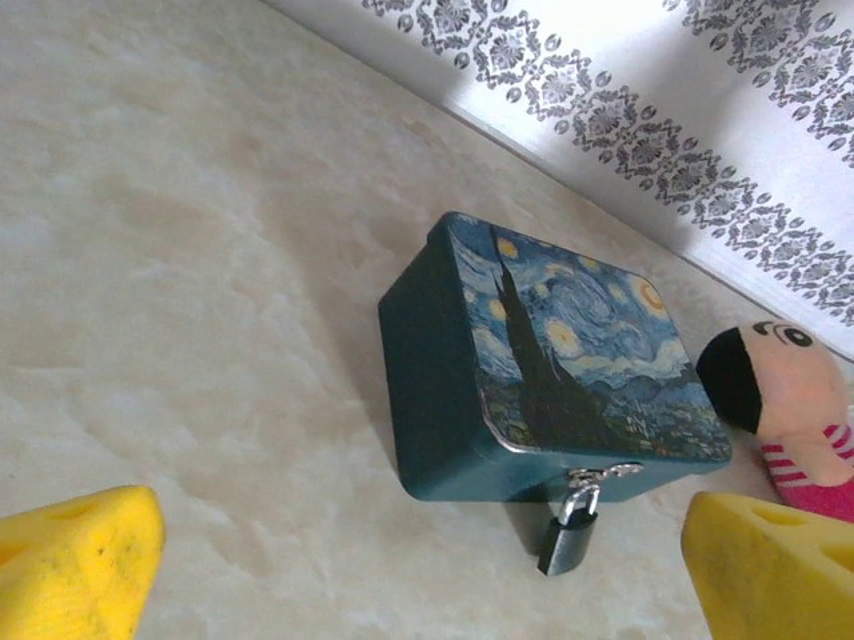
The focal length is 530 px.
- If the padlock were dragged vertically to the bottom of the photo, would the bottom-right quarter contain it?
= yes
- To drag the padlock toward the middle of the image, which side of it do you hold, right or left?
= left
